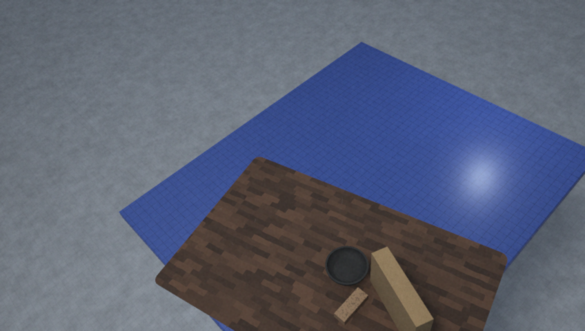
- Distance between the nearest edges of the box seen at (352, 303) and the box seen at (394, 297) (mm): 22 millimetres
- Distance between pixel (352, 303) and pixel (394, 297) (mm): 105 millimetres
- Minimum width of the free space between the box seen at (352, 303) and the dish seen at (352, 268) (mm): 7 millimetres
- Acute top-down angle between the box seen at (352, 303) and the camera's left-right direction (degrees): 46°
